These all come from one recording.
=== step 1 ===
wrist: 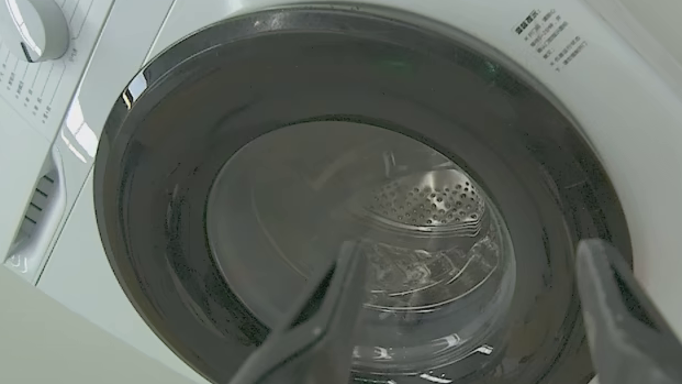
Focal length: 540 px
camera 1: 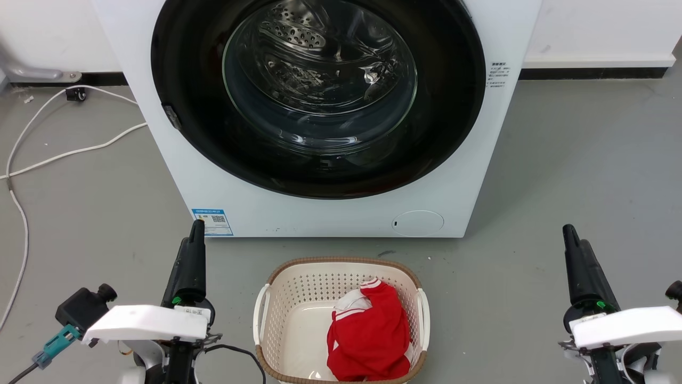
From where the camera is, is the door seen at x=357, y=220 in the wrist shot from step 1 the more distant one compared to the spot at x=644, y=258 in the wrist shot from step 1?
Yep.
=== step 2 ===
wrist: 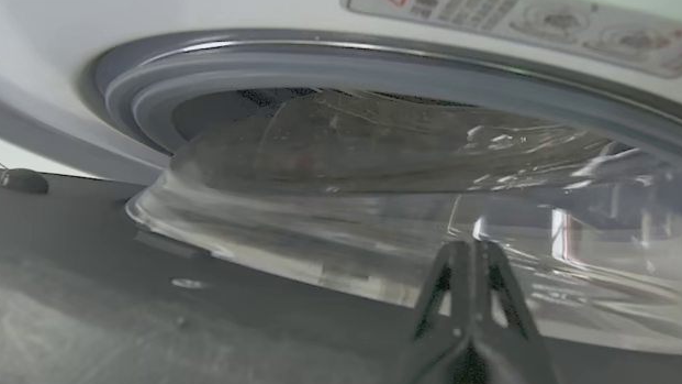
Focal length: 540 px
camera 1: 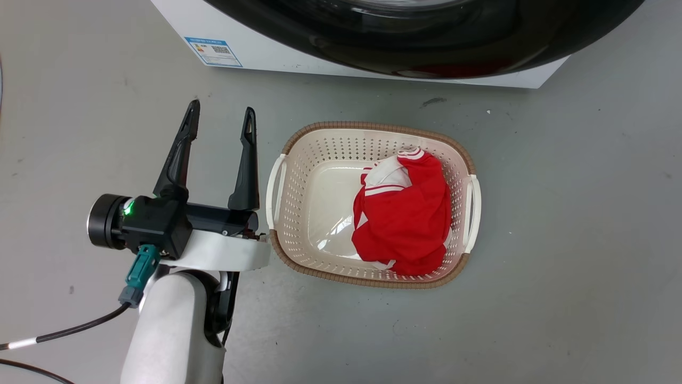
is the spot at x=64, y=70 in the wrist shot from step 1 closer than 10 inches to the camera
Nope.
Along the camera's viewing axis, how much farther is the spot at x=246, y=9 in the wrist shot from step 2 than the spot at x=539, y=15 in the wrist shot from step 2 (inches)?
Just about 1.3 inches.
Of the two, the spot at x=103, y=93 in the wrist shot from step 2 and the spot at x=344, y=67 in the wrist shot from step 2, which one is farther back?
Looks like the spot at x=103, y=93 in the wrist shot from step 2.
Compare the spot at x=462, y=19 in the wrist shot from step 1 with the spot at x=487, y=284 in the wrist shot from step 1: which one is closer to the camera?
Closer: the spot at x=462, y=19 in the wrist shot from step 1
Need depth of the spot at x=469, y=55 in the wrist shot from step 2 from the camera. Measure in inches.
Around 5.8 inches.
